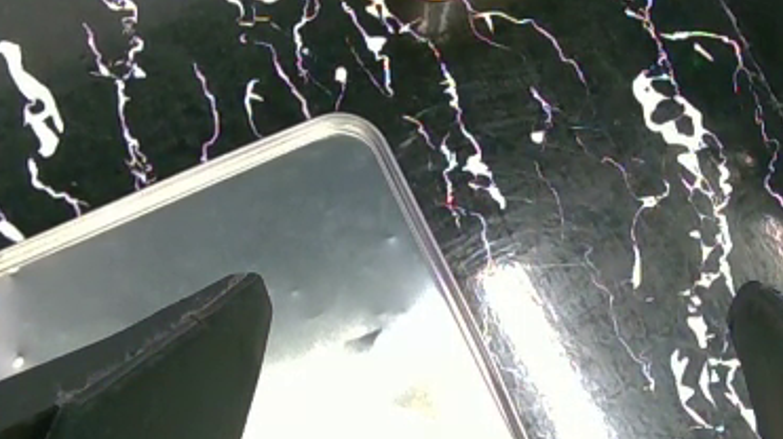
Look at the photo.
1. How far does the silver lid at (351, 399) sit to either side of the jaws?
Left: 2.5 inches
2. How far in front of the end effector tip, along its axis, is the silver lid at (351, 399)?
Around 2.8 inches
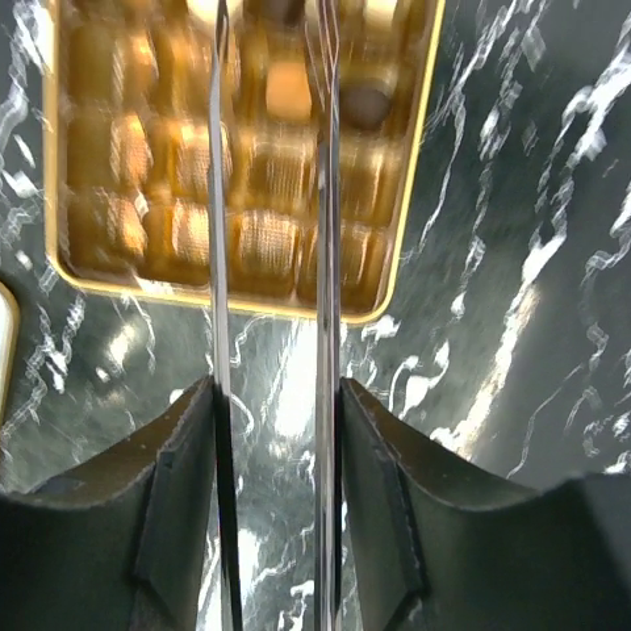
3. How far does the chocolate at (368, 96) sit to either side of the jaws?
Right: 1.9 inches
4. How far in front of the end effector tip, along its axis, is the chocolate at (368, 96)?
Around 7.1 inches
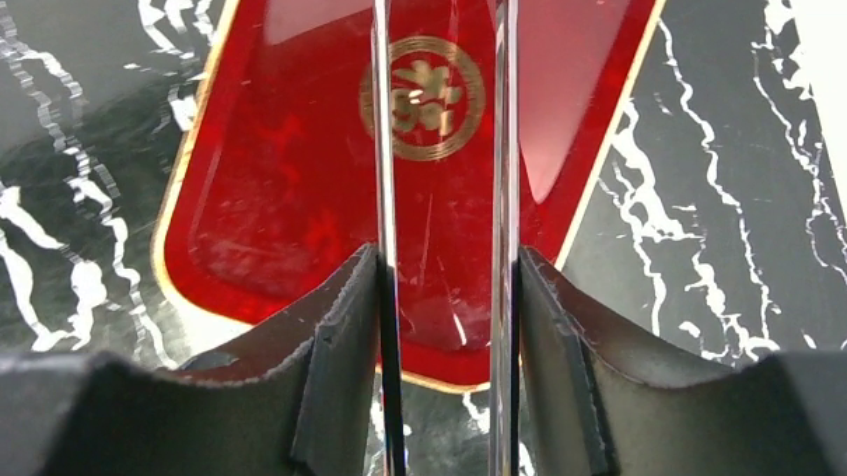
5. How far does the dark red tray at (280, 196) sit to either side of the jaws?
Left: 3.0 inches
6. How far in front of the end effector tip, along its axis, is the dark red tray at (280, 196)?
Around 2.9 inches
